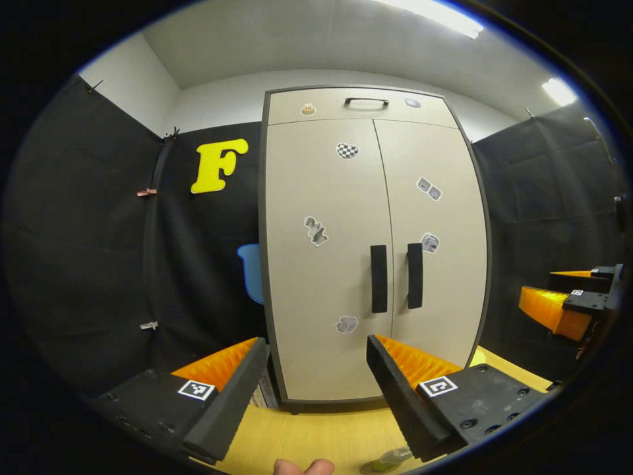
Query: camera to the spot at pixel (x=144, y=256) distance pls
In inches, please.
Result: 10.5 inches
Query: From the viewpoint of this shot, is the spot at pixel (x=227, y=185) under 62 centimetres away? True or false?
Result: True
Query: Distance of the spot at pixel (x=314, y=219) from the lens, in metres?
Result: 0.130 metres
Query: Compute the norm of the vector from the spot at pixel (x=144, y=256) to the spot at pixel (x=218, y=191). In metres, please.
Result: 0.184 metres
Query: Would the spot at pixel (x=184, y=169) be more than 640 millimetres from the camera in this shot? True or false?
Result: False
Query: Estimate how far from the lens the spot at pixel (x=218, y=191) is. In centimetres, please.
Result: 28.2 centimetres
